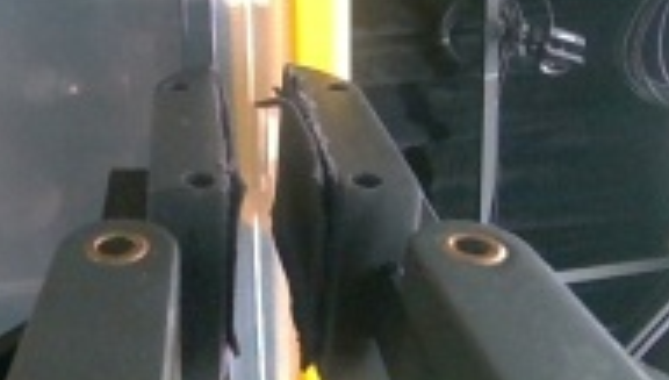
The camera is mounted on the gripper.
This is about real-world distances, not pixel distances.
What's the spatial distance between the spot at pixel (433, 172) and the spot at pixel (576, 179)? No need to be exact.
0.5 metres.
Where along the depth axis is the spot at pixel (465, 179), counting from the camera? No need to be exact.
2.1 metres.
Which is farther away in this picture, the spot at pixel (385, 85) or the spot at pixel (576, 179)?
The spot at pixel (576, 179).
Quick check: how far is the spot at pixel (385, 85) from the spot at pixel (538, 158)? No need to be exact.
0.5 metres.
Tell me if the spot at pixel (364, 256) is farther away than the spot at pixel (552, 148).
No.
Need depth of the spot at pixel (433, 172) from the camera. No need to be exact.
2.0 metres.
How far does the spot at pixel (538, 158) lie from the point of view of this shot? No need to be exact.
2.2 metres.
